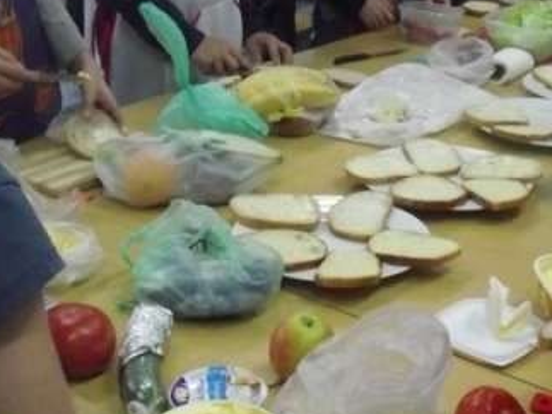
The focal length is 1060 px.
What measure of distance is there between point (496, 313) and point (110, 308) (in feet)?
1.59

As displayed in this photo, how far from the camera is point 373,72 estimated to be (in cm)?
234

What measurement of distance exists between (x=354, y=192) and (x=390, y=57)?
0.83m

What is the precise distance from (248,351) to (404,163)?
2.02 ft

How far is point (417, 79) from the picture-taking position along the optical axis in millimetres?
2206

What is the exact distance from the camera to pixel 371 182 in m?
1.73

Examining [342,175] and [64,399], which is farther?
[342,175]

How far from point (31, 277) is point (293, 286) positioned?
691 mm

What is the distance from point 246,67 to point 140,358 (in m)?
1.14

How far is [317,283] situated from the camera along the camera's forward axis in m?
1.42

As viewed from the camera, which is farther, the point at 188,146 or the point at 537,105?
the point at 537,105

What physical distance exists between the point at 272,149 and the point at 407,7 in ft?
3.19

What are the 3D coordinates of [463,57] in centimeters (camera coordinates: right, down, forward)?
(42, -34, 235)

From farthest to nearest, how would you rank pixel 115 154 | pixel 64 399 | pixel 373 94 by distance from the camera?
pixel 373 94, pixel 115 154, pixel 64 399

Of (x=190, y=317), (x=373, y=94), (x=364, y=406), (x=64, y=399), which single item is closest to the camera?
(x=64, y=399)

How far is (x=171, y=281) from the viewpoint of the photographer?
4.35 ft

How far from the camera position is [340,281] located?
139 cm

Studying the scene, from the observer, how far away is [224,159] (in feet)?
5.52

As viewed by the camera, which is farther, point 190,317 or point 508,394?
point 190,317

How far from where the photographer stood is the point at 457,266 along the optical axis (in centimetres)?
149

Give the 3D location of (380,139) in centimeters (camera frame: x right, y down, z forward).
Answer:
(19, -13, 196)

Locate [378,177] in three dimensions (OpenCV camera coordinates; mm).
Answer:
(168, -49, 1722)

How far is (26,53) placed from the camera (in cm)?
208
